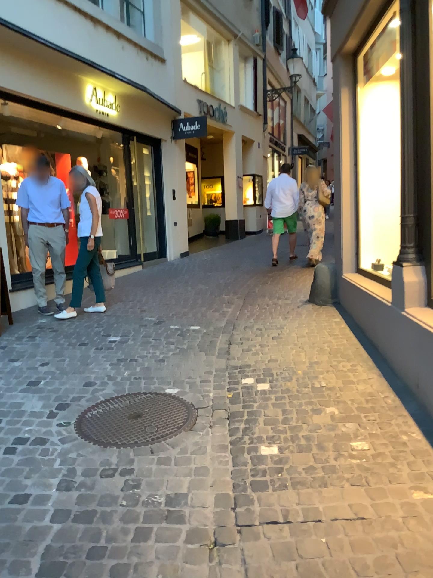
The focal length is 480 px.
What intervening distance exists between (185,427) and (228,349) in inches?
53.4

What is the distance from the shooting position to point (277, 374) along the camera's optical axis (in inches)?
139

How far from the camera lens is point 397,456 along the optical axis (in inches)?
93.3

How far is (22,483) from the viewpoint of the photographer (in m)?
2.28

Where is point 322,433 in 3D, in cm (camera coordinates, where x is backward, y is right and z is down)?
(-264, 59, 83)

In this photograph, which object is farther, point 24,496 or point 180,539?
point 24,496

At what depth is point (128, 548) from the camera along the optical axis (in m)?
1.84

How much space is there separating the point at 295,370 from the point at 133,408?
1249 mm

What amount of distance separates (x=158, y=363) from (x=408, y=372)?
187cm

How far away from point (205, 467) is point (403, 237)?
6.46 ft

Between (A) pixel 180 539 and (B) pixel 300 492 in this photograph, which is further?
(B) pixel 300 492

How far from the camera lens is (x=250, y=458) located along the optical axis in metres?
2.45

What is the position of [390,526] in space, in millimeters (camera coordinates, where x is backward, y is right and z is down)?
(-1904, 694, 966)

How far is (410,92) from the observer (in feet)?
10.2

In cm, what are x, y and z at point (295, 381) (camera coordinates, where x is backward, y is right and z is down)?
(-338, 56, 70)

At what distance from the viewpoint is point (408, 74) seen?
310 cm

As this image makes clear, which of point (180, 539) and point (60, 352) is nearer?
point (180, 539)

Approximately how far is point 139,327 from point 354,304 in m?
2.08

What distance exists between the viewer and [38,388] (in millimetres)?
3355

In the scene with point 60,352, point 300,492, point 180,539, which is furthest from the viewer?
point 60,352

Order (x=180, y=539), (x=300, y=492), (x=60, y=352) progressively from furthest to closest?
(x=60, y=352) → (x=300, y=492) → (x=180, y=539)

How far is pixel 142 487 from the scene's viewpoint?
2232 mm

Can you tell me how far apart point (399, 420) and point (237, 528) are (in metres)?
1.26
